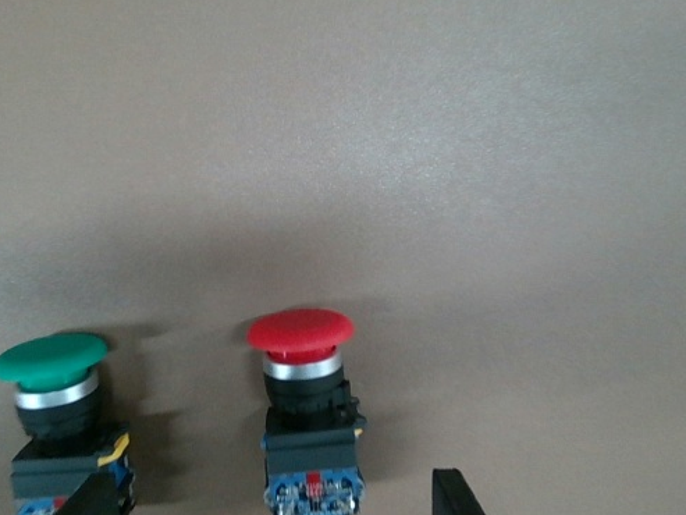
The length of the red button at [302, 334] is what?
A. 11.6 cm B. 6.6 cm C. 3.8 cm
C. 3.8 cm
